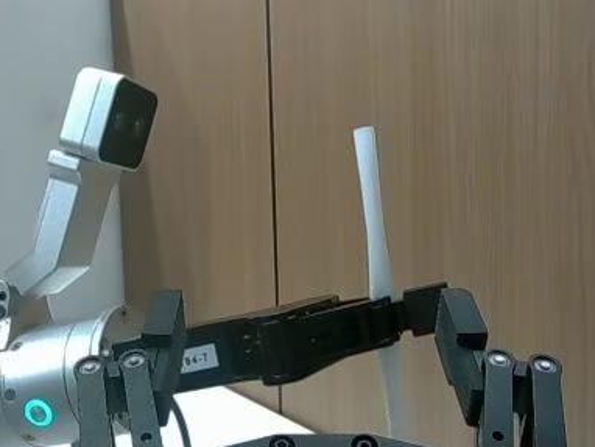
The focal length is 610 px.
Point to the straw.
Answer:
(371, 239)

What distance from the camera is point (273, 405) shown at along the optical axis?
2.356ft

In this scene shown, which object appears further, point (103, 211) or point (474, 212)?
point (474, 212)

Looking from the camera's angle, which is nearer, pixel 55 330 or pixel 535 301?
pixel 55 330

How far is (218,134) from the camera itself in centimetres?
72.4

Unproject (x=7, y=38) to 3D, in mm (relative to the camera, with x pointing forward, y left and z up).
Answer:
(765, 380, 242)

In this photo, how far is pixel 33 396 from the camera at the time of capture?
266 millimetres

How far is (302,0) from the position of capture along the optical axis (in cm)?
59.3

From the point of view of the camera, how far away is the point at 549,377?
0.150m

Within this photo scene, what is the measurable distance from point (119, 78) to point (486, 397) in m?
0.207

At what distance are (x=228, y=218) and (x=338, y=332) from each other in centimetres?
51.8

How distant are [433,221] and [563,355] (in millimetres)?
140

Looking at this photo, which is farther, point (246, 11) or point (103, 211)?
point (246, 11)

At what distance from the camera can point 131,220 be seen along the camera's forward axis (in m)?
0.915

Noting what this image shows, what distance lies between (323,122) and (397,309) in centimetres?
38.7

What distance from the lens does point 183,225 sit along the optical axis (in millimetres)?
812

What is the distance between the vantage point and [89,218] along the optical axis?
0.958 ft

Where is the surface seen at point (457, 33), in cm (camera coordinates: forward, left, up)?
(47.6, -12.5, 15.0)
